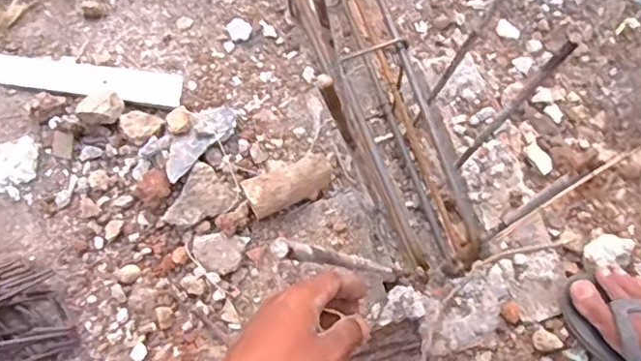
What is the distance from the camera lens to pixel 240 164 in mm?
729

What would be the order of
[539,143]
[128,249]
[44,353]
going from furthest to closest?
[539,143], [128,249], [44,353]

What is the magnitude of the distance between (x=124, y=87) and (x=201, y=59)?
4.71 inches

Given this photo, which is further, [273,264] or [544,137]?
[544,137]

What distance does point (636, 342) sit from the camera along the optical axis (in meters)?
0.630

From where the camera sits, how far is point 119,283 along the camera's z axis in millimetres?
672

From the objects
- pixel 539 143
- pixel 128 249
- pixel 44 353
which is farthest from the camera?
pixel 539 143

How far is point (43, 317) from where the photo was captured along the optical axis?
659 millimetres

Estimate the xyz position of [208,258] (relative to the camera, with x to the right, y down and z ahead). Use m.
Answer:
(-0.136, 0.095, 0.689)

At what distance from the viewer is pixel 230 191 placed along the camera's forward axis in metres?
0.709

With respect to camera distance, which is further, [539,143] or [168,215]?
[539,143]

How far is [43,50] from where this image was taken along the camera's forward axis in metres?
0.755

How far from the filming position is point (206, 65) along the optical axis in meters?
0.779

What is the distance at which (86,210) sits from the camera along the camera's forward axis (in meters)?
0.682

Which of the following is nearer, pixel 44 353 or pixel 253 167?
pixel 44 353

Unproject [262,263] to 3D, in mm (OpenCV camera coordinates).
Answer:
(-72, 102, 706)

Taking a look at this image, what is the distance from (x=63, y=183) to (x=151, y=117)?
0.134 metres

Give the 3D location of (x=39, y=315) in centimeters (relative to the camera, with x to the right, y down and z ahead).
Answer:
(-33.0, 15.8, 65.7)

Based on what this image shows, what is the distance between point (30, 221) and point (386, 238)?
44.8cm

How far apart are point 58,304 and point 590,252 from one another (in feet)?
2.071

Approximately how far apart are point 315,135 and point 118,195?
27.1cm

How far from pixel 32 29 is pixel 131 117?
0.229 m

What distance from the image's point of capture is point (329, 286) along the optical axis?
455 millimetres
